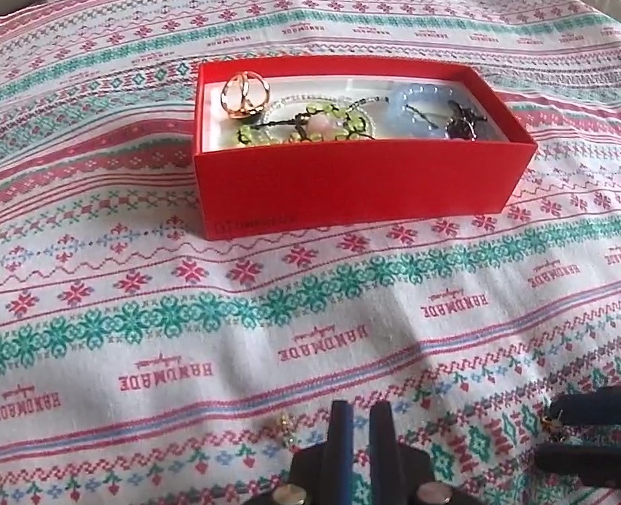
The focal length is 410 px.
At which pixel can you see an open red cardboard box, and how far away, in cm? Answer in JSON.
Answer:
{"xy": [363, 184], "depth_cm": 20.2}

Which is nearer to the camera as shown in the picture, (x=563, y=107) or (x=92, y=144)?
(x=92, y=144)

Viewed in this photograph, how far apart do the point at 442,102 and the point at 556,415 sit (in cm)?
19.6

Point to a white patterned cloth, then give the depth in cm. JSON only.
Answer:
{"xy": [121, 264], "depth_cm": 18.8}

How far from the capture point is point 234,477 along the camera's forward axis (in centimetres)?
13.2

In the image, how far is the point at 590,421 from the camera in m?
0.140

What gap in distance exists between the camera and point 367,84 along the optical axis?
24.4 centimetres

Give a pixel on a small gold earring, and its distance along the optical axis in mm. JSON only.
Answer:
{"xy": [283, 428], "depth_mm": 149}

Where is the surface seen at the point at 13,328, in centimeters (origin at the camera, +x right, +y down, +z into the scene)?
(-13.6, 2.8, 14.9)

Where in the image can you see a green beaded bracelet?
(303, 121)

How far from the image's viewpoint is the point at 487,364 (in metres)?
0.174

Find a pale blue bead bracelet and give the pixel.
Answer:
(416, 104)

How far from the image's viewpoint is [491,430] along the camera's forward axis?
5.81 inches

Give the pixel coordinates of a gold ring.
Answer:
(243,90)

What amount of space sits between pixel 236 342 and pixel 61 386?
0.265 feet

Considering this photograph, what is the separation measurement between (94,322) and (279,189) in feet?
0.340

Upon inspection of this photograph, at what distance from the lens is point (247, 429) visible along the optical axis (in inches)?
5.77

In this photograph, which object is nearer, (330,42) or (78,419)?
(78,419)

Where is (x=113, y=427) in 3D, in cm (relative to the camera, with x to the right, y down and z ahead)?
(-8.1, 6.6, 14.1)

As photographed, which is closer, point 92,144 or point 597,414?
point 597,414

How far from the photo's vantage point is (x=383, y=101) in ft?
0.769

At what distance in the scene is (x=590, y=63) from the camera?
402 mm

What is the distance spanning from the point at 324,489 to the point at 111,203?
189 millimetres
